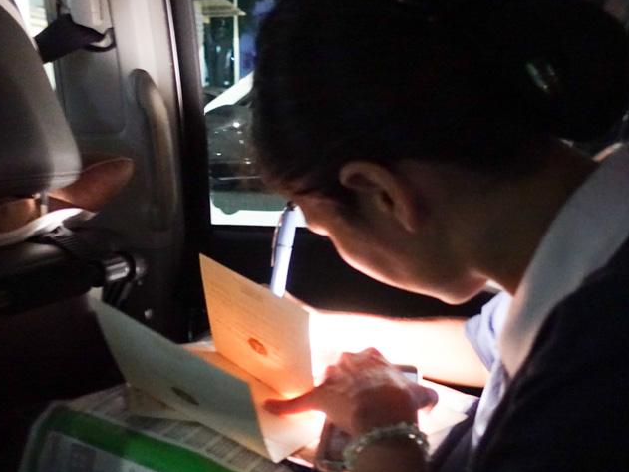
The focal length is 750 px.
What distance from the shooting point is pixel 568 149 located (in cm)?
72

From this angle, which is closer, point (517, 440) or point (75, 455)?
point (517, 440)

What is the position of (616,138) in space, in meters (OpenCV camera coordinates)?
(0.52, -0.17, 1.35)

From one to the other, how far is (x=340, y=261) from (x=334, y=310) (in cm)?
10

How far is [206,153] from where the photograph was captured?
1509mm

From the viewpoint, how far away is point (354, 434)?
0.77m

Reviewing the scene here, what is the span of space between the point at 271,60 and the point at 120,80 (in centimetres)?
78

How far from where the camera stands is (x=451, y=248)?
2.40 feet

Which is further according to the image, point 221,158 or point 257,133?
point 221,158

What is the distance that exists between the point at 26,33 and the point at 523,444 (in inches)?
32.5

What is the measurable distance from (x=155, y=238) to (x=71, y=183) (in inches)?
14.5

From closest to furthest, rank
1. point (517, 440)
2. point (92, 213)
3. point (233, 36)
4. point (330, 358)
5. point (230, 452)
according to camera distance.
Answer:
point (517, 440) < point (230, 452) < point (330, 358) < point (92, 213) < point (233, 36)

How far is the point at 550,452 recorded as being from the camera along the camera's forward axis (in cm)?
53

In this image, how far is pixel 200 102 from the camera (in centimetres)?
147

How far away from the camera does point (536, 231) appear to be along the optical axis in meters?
0.71

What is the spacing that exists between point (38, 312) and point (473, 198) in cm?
65

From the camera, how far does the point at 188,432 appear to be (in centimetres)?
86

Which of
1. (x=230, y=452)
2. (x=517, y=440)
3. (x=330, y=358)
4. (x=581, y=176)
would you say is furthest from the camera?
(x=330, y=358)

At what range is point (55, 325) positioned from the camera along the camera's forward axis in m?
1.06

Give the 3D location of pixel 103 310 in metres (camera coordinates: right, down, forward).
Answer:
(-0.25, 0.09, 0.86)

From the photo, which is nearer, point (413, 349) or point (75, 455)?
point (75, 455)

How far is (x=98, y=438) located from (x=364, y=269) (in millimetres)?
382

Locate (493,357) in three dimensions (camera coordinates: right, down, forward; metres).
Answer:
(0.23, 0.16, 1.00)
